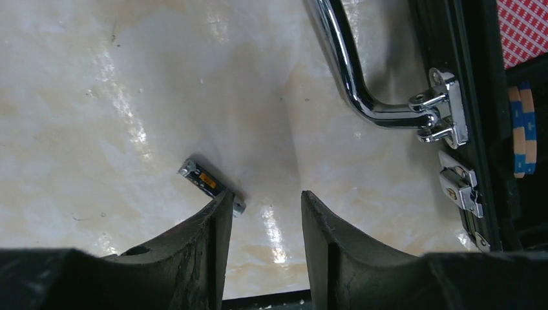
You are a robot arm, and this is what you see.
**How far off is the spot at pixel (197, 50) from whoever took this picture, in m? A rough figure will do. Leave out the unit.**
0.13

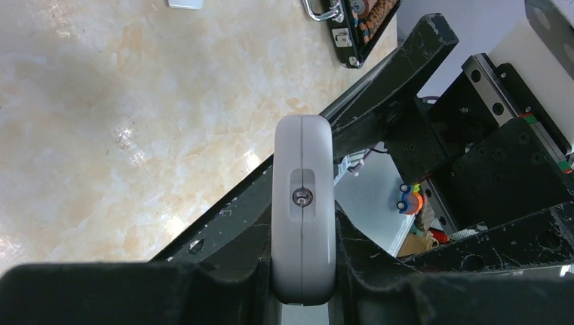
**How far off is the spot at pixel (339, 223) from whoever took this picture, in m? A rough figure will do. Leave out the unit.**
0.12

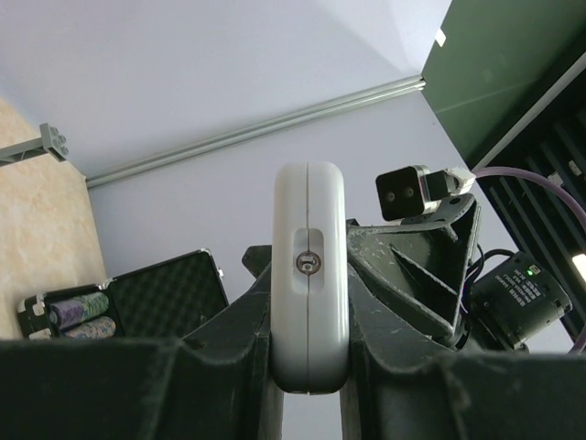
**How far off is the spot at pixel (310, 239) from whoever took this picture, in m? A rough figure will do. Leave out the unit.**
0.09

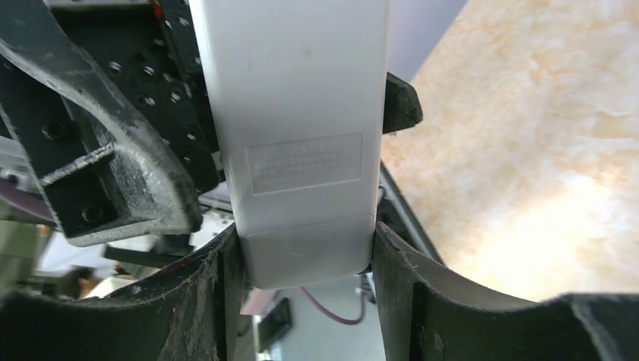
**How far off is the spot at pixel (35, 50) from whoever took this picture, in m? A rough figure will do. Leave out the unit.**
0.09

